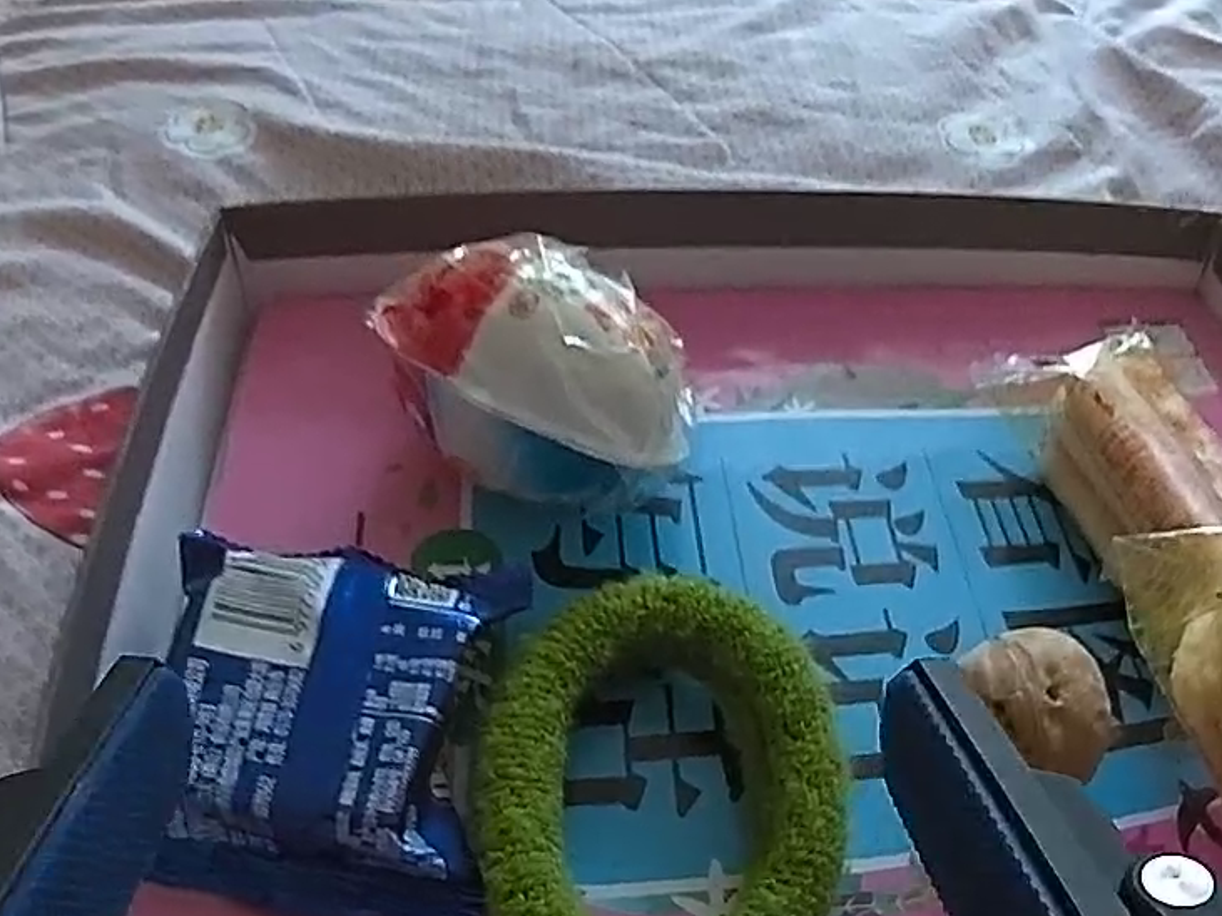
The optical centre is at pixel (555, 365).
(1) How many cm is the blue snack packet from the camera along each axis? The axes are x right, y down, z forward; give signed x, y, z.
Solution: (-3.8, 5.7, 16.5)
(2) With axes x right, y down, z forward, give the vector in cm that goes from the camera to the walnut.
Solution: (8.6, 5.4, 16.1)
(3) so where's the wrapped white egg toy relative to the camera? x, y, z please, in cm, axes x right, y down, z forward.
Solution: (0.0, -0.5, 20.1)
(4) What are the camera-frame x, y, z coordinates of the shallow box lid, in cm? The axes are x right, y down, z forward.
Solution: (5.0, -4.7, 27.7)
